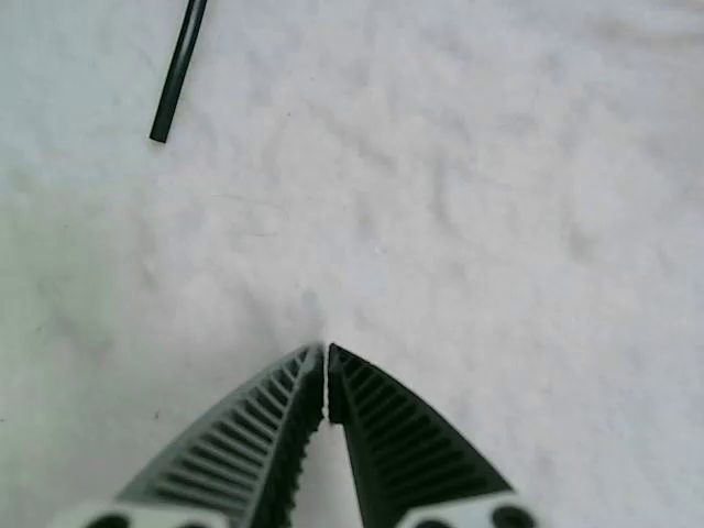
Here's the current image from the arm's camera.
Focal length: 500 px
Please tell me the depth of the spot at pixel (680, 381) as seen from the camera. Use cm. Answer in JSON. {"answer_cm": 13.7}
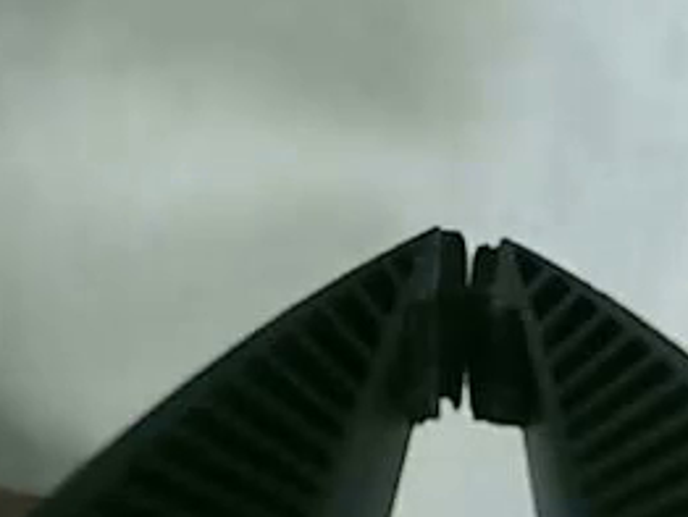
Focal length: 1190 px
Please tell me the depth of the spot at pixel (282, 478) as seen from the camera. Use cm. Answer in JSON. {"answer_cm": 9.5}
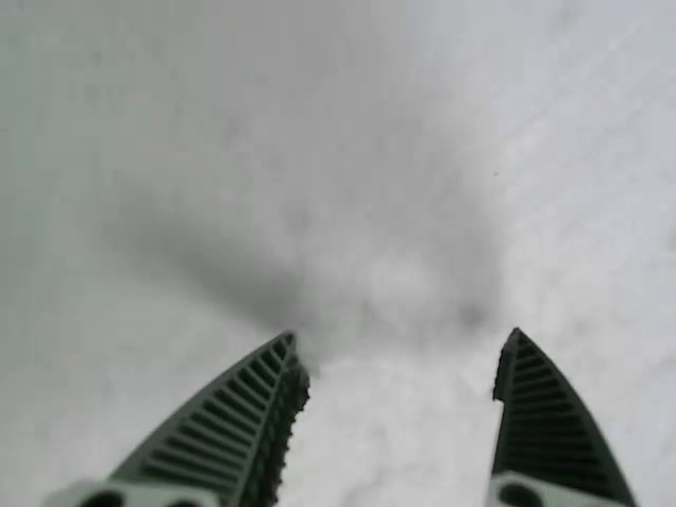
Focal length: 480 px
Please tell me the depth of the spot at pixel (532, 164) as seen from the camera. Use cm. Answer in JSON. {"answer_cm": 12.4}
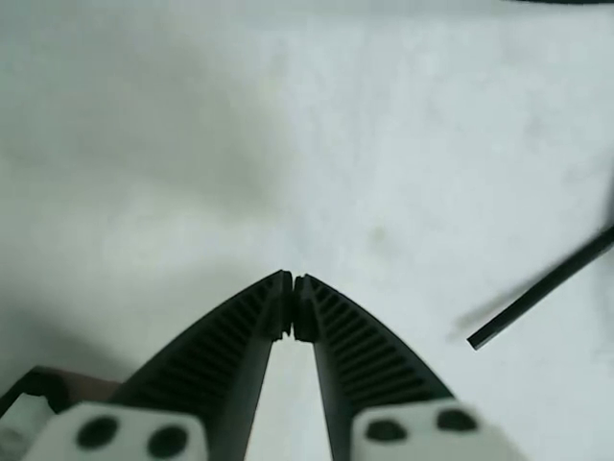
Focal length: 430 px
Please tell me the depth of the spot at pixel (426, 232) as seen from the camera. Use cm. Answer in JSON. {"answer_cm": 15.0}
